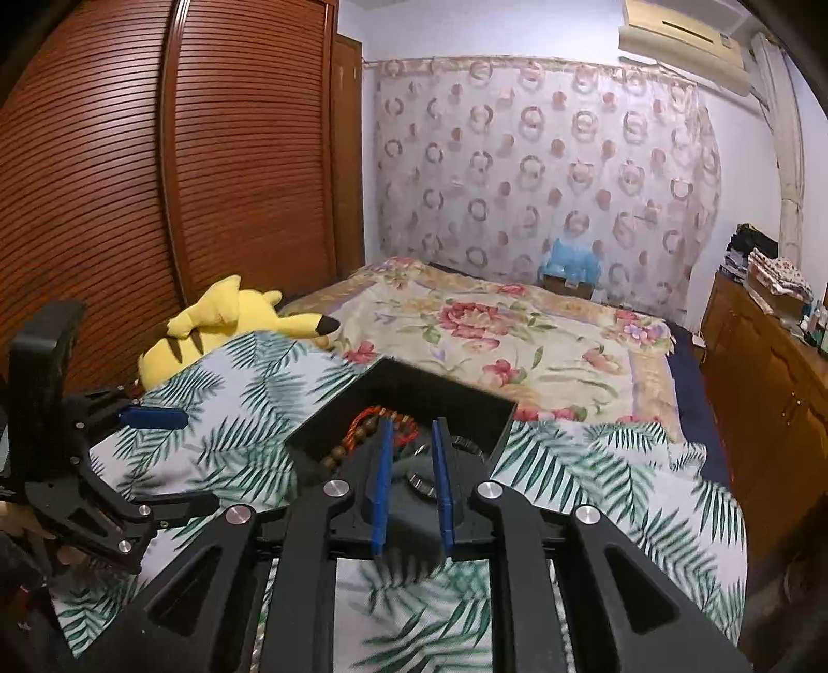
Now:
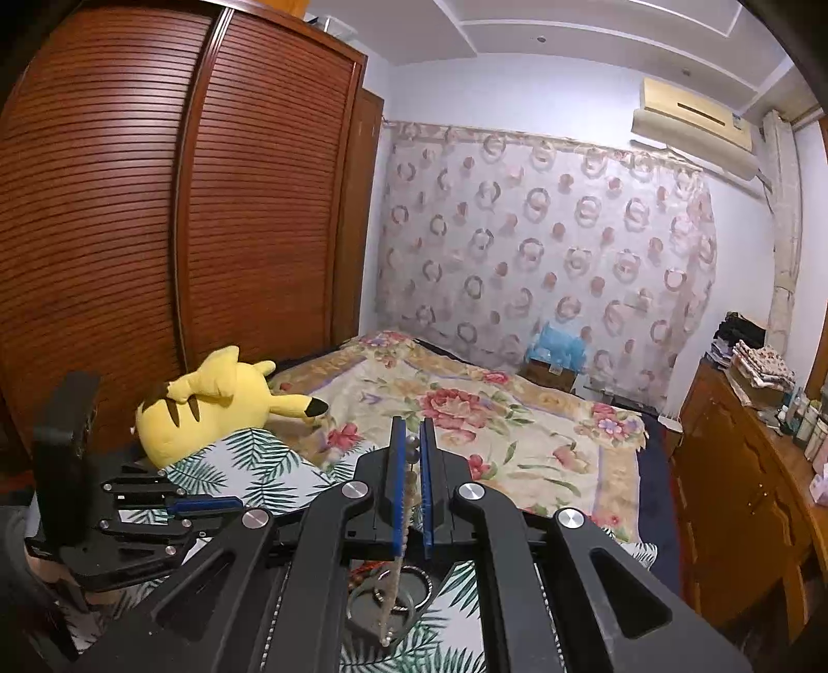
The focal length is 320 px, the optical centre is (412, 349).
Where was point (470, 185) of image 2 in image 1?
[461, 111]
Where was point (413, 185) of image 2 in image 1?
[402, 118]
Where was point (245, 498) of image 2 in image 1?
[243, 396]
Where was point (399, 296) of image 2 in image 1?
[403, 230]
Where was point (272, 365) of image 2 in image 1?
[278, 295]
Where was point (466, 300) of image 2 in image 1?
[472, 223]
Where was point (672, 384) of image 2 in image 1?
[690, 297]
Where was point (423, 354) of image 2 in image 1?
[434, 274]
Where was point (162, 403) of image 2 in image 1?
[163, 342]
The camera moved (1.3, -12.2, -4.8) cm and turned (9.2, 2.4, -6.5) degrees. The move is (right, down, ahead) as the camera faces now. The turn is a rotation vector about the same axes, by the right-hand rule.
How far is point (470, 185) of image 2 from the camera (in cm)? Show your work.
In image 1: (461, 111)
Lens distortion: too large to triangulate
Depth by eye ≈ 186.9 cm
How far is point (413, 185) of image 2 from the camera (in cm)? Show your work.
In image 1: (402, 118)
Lens distortion: too large to triangulate
Depth by eye ≈ 204.6 cm
